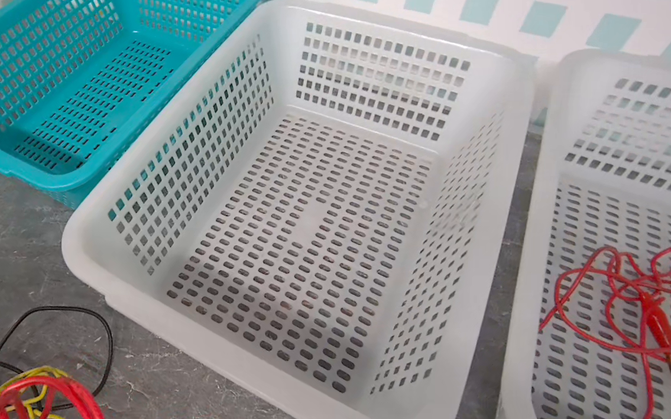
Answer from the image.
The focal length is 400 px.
Range to the point at (270, 243) in cm? Leave out the unit.
Answer: 37.1
Is the point at (93, 95) farther from the camera than the point at (558, 354), or is it the other way around?
Answer: point at (93, 95)
Tell me the distance from the viewpoint to the point at (539, 69). (Unit: cm) Leave out the unit.
Answer: 51.3
Range to the point at (545, 228) in cm? Leave out the unit.
Answer: 29.0
Roughly how far is the point at (344, 315) from the point at (270, 243) in the actual scene in cm? Leave out the unit.
Answer: 9.1
Who's farther from the camera here, the point at (344, 315) or the point at (462, 117)?
Answer: point at (462, 117)
